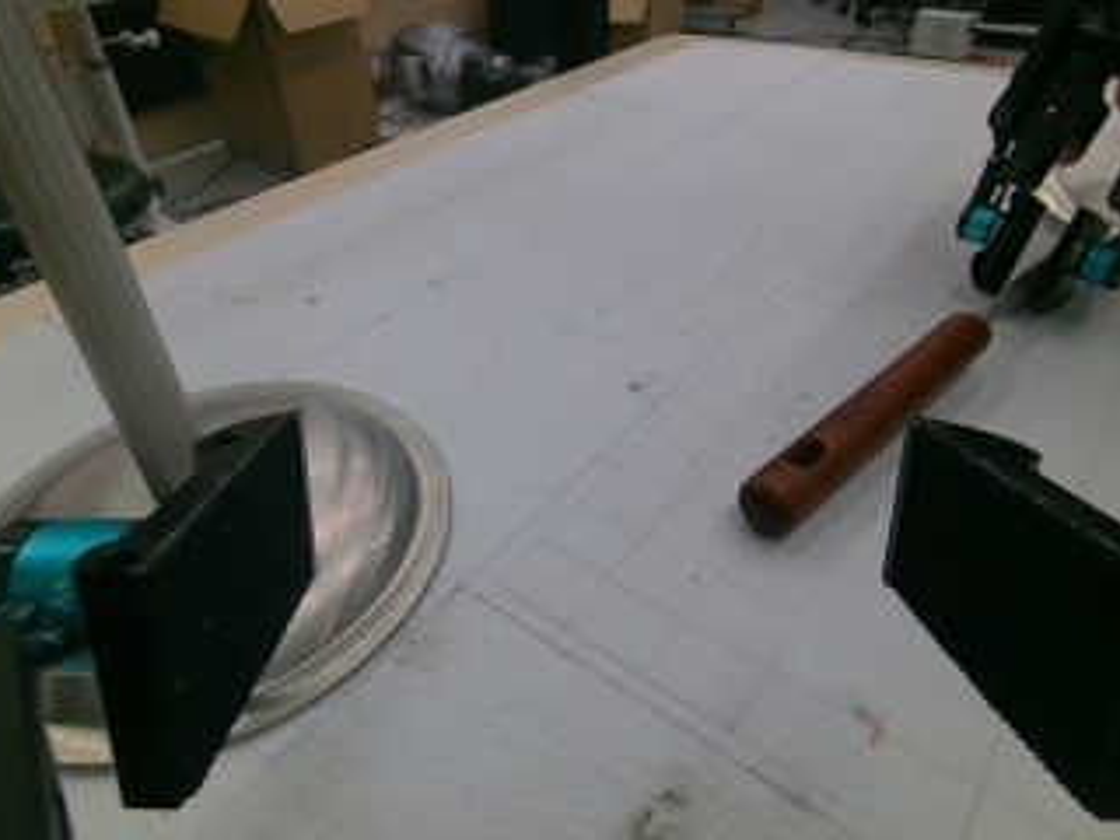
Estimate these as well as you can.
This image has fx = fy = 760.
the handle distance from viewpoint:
0.232 meters
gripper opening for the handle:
0.017 meters
